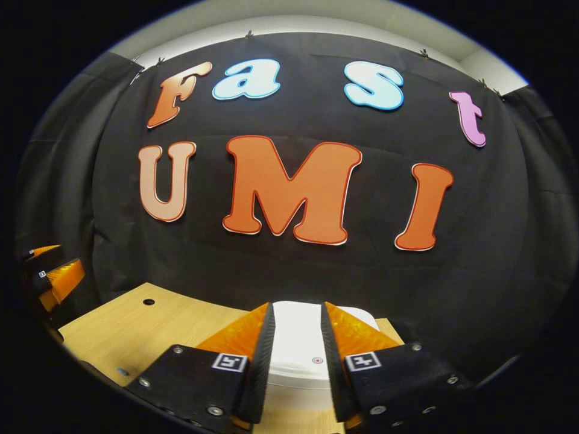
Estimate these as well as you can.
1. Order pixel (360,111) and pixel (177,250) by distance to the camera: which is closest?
Pixel (360,111) is nearer the lens.
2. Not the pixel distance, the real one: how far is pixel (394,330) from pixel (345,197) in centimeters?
Straight line: 56.1 centimeters.
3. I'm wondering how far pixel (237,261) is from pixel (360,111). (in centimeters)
60.8 centimeters
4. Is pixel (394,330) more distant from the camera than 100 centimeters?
no
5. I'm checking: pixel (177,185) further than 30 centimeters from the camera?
yes
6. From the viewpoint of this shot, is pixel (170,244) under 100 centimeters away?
yes
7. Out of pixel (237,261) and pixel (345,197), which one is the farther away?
It would be pixel (237,261).
